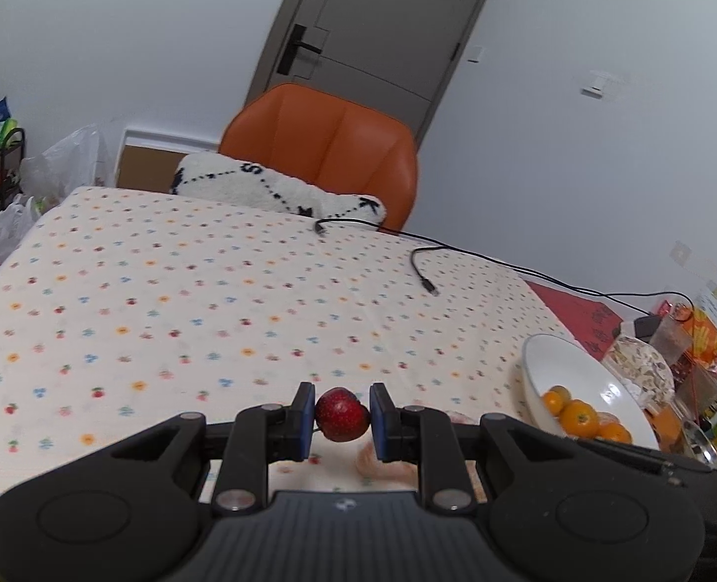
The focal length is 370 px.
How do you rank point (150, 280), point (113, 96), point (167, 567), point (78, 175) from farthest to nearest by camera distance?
point (113, 96)
point (78, 175)
point (150, 280)
point (167, 567)

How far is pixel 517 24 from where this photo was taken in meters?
1.179

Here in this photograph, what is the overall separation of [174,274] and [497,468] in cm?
27.7

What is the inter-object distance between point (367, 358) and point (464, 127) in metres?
1.496

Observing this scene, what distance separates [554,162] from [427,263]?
88.9cm

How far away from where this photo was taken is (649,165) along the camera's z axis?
2.496ft

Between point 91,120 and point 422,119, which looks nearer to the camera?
point 91,120

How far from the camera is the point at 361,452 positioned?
0.674 ft

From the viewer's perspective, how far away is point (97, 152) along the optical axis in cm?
106.6

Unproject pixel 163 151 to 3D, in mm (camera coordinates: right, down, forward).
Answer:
(-778, -569, 1264)

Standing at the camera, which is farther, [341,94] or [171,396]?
[341,94]

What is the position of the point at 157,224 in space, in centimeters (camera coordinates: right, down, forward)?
(-20.1, -6.9, 32.8)

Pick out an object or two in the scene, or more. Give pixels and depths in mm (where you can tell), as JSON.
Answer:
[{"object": "table", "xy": [199, 280], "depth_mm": 284}, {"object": "orange chair", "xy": [328, 142], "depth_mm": 853}, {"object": "small red fruit", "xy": [342, 415], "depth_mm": 130}, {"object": "black cable", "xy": [484, 258]}]

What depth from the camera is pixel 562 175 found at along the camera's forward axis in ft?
3.418

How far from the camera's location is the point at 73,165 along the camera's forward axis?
1.006 metres

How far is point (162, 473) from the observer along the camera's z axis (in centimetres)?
6.0

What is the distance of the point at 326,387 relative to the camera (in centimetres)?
24.2

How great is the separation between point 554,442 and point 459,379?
23.6 cm
